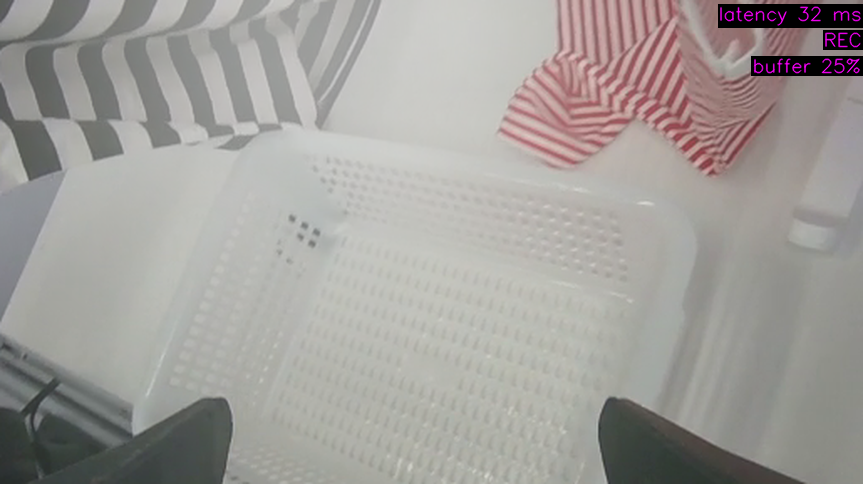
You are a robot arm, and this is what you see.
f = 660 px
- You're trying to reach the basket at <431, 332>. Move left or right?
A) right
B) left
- A
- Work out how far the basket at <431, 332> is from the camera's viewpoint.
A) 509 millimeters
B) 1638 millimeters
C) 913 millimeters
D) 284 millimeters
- A
